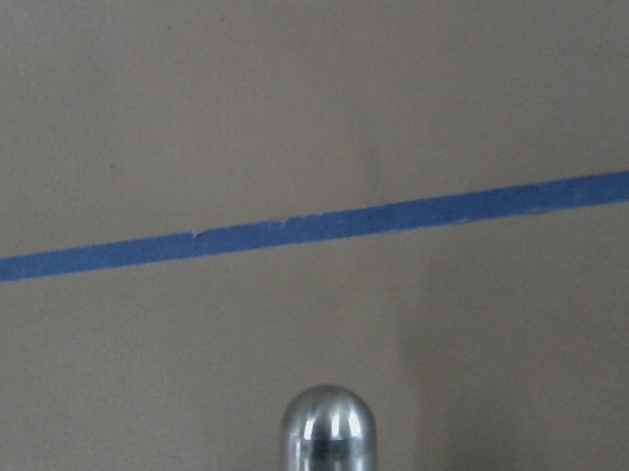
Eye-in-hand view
Between pixel (x=400, y=137) and pixel (x=170, y=91), how far is it in cm? No need to be exact. Tell me briefly.
Answer:
Roughly 8 centimetres.
Give the depth of pixel (x=319, y=39) relative to the camera. Measure in cm. No need to be exact. Tell me briefly.
Answer:
It's roughly 18 centimetres from the lens.
What's the camera's distance to pixel (x=394, y=100) in cm? No need to be exact. Tell me briefly.
Answer:
Roughly 18 centimetres.
Let me know the depth of pixel (x=400, y=137). Measure in cm. No need to be exact. Tell me briefly.
Answer:
I'd say 18 centimetres.
